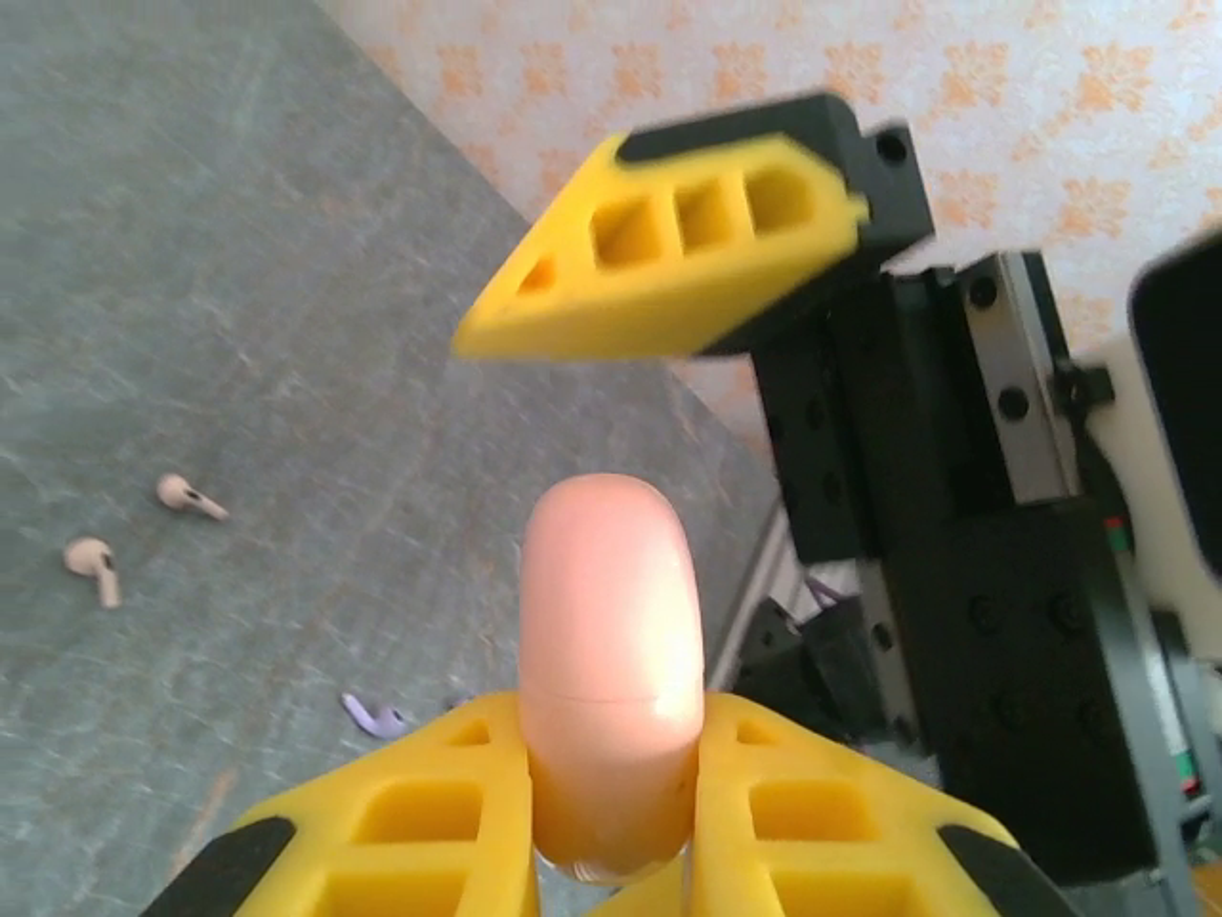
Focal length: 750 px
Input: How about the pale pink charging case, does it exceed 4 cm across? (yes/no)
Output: no
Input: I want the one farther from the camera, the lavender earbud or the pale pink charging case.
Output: lavender earbud
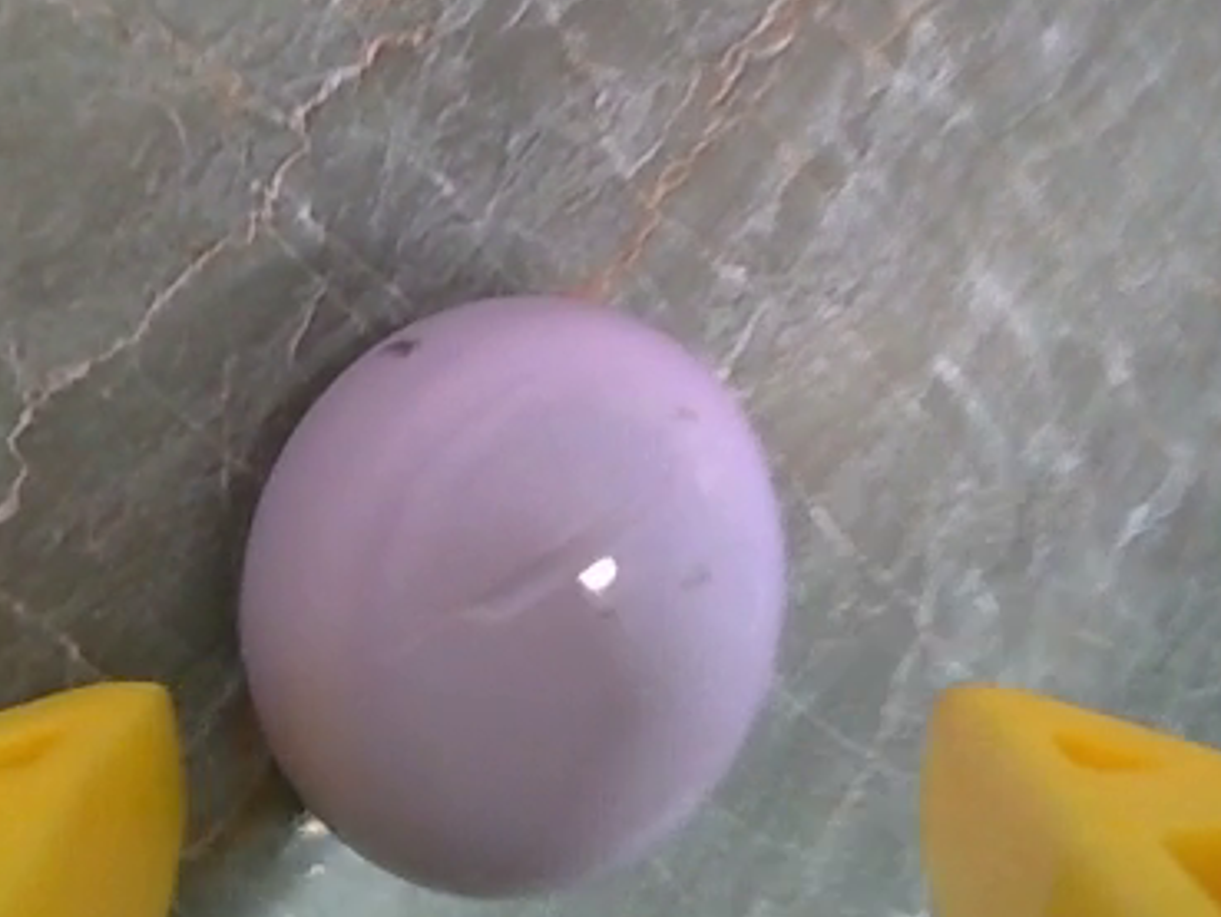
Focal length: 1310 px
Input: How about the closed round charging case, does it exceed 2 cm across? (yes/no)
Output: yes
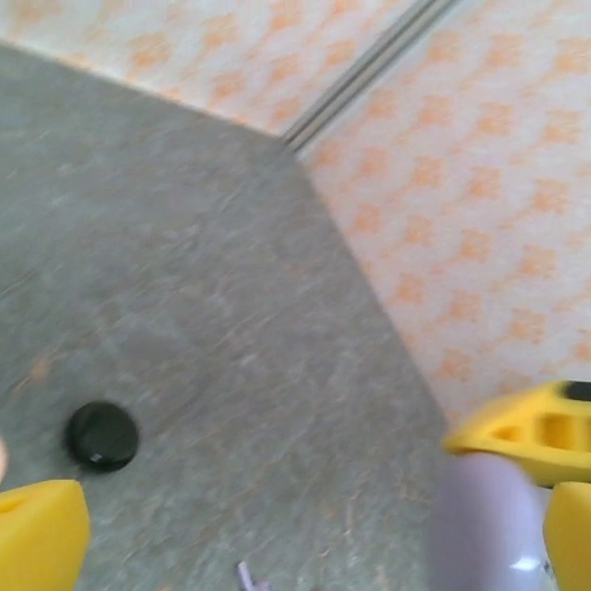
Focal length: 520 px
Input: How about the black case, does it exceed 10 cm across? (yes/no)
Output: no
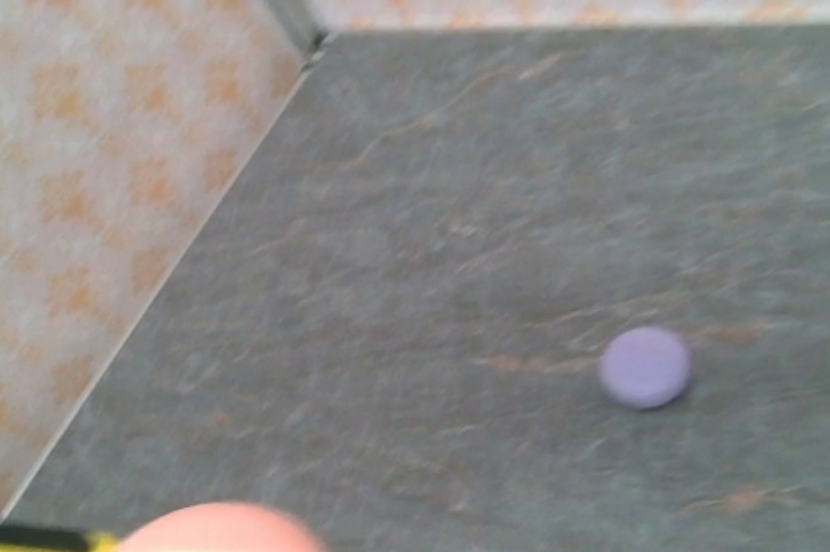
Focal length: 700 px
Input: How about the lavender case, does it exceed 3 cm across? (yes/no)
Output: yes
